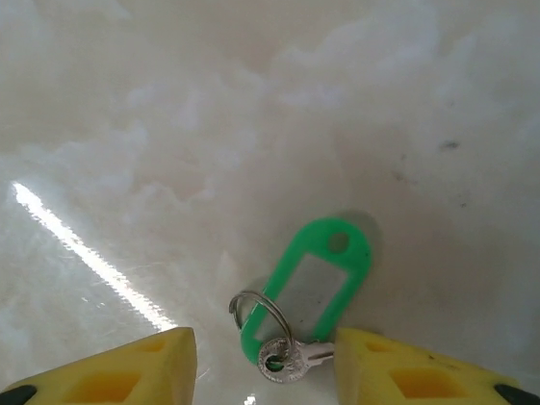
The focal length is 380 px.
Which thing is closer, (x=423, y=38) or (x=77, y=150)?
(x=423, y=38)

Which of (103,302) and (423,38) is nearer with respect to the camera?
(423,38)

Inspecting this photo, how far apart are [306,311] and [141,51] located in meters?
0.089

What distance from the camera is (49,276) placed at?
0.125 metres

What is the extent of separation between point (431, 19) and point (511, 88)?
26 millimetres

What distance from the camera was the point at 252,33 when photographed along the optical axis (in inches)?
4.09

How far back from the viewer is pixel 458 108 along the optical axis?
0.312 feet

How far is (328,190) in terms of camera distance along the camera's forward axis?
0.104 m

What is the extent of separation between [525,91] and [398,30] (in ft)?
0.111

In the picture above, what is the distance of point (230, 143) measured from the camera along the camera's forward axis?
108mm

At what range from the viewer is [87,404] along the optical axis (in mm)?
58

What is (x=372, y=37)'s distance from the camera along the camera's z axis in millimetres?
98

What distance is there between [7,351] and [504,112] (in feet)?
0.570

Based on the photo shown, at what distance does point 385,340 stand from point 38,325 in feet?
0.378

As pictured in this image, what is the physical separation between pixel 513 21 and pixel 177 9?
87mm

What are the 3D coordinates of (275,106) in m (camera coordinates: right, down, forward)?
(0.002, -0.026, 0.104)

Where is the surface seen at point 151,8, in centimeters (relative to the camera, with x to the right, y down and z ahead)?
(-3.5, -5.7, 10.9)

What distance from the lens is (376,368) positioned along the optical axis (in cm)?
6.9

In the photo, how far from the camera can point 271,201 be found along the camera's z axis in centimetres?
10.7

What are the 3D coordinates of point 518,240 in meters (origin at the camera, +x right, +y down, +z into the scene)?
(0.062, 0.010, 0.095)

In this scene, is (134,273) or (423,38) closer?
(423,38)
